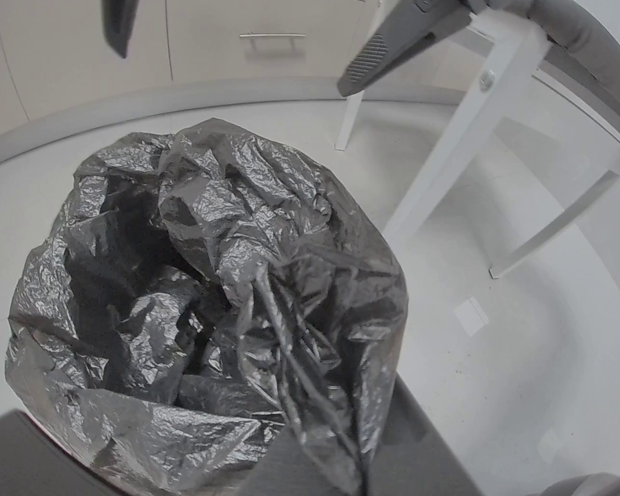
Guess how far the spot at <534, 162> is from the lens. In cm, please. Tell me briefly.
77.2 cm, roughly.
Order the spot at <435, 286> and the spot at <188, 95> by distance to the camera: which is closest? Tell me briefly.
The spot at <435, 286> is closer to the camera.
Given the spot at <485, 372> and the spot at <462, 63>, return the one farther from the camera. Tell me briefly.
The spot at <462, 63>, I'd say.
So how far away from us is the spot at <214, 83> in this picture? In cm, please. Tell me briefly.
Roughly 53.7 cm from the viewpoint.
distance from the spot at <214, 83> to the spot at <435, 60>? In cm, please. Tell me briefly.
Around 71.6 cm, point to point.
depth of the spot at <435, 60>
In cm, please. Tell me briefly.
64.0 cm.
